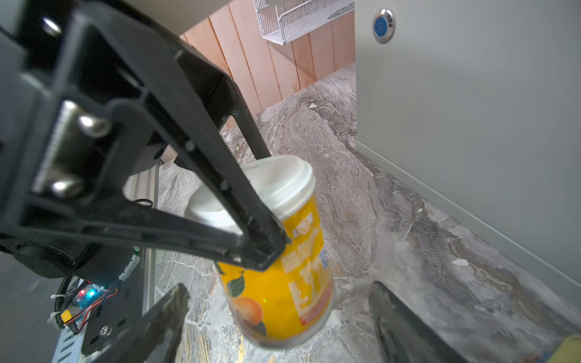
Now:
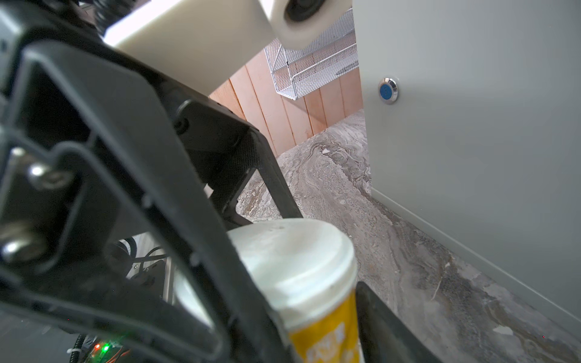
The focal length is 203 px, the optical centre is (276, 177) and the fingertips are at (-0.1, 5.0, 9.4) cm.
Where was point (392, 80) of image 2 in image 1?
[388, 11]
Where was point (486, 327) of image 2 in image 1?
[446, 260]
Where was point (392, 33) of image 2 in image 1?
out of view
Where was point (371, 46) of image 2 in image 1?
out of view
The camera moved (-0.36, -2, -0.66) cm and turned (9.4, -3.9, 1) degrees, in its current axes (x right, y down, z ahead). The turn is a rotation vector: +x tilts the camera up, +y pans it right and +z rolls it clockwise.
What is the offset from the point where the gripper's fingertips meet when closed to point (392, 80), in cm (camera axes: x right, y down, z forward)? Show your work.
Same point in image 1: (388, 11)
Lens distortion: small, but non-square pixels can throw off triangulation
Estimated depth ≈ 20.6 cm
Right of the camera ≈ 11.8 cm
Down from the camera ≈ -9.3 cm
From the fingertips = (right, down, depth) - fingertips = (11.8, -9.3, 20.6) - (-0.1, 5.0, 9.4) = (11.9, -14.3, 11.2) cm
Would closing now pinch that exact spot? no
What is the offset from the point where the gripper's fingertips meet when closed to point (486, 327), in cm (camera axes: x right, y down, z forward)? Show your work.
Same point in image 1: (446, 260)
Lens distortion: small, but non-square pixels can throw off triangulation
Estimated depth ≈ 18.4 cm
Right of the camera ≈ 19.1 cm
Down from the camera ≈ 12.7 cm
From the fingertips = (right, down, depth) - fingertips = (19.1, 12.7, 18.4) - (-0.1, 5.0, 9.4) = (19.2, 7.7, 9.0) cm
Would closing now pinch that exact spot? no
